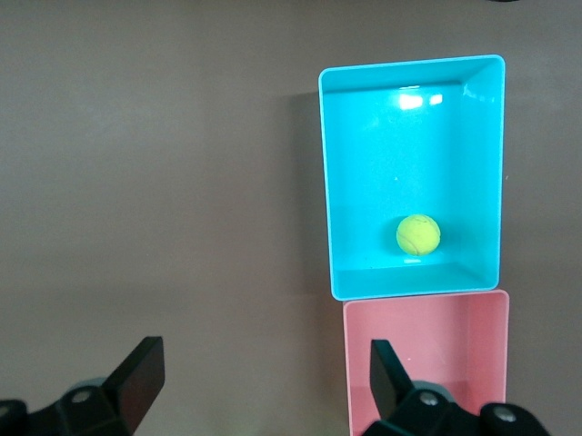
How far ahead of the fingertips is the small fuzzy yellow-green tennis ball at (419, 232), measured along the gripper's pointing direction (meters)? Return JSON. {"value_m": 0.370}
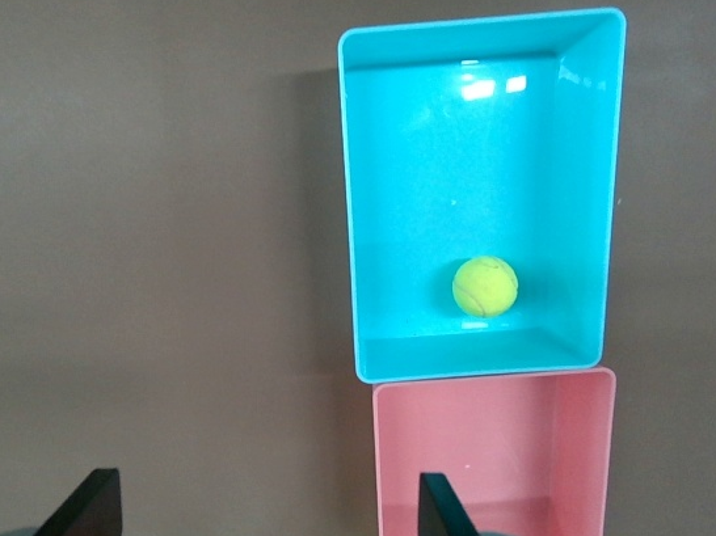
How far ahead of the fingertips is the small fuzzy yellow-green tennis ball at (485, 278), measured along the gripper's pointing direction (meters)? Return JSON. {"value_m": 0.360}
